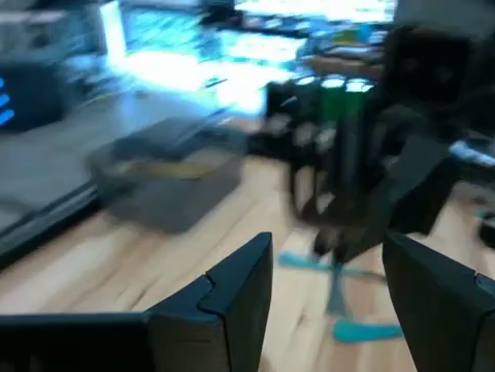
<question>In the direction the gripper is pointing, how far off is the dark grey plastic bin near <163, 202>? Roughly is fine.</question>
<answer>26 cm</answer>
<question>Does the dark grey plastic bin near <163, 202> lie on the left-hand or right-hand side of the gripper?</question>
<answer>Left</answer>
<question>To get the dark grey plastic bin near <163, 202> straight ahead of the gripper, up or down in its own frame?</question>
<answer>Down</answer>
